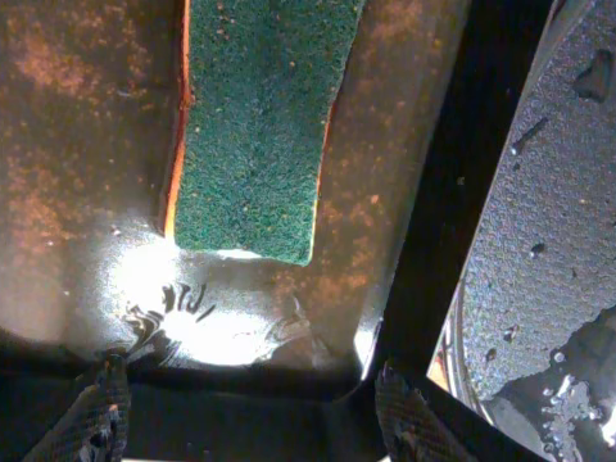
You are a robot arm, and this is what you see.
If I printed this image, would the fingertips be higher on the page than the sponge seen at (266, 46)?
no
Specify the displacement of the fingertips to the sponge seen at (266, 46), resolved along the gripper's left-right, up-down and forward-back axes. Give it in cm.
0.4 cm right, then 6.7 cm up, then 6.1 cm forward
